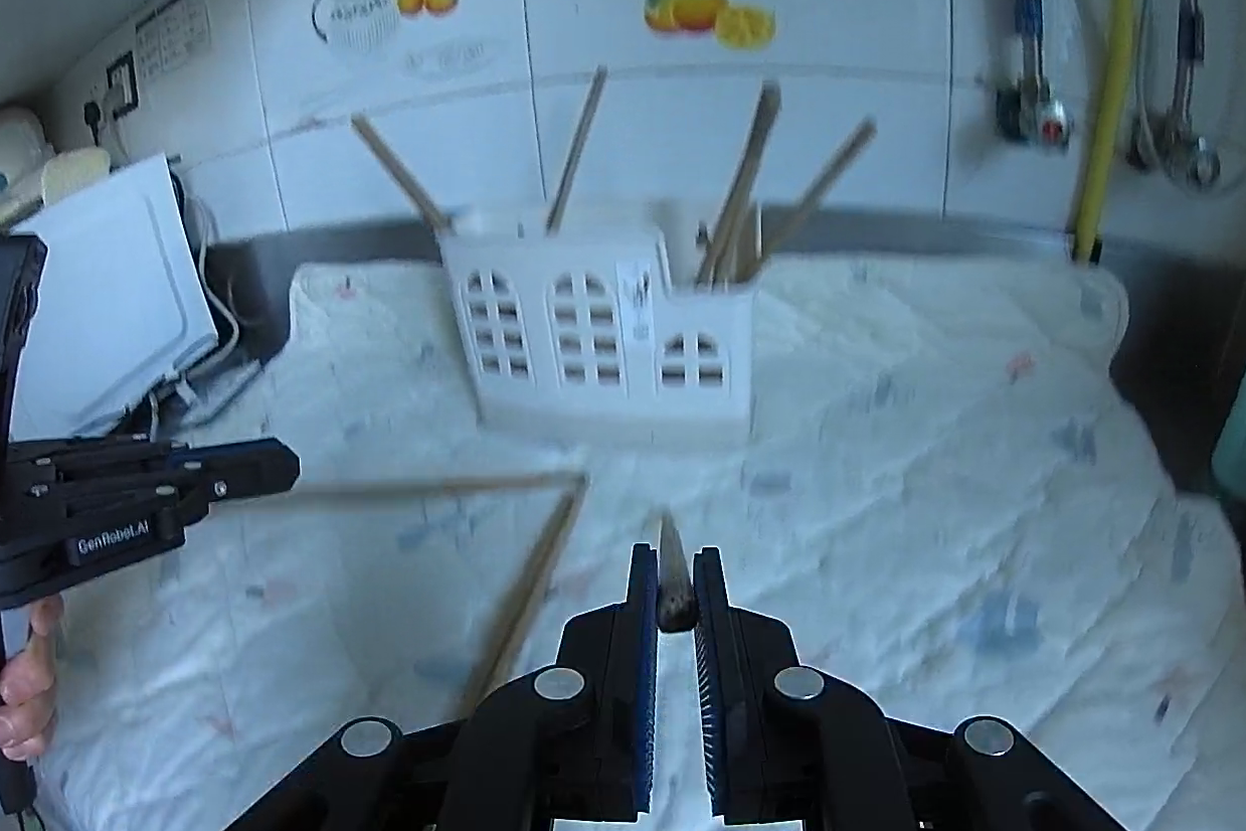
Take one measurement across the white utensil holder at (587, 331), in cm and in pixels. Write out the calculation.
Actual span ≈ 15.3 cm
Edges: (595, 203), (595, 441)
Span in pixels = 441 - 203 = 238 px
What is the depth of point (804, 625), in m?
0.270
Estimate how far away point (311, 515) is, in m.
0.349
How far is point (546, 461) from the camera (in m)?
0.389
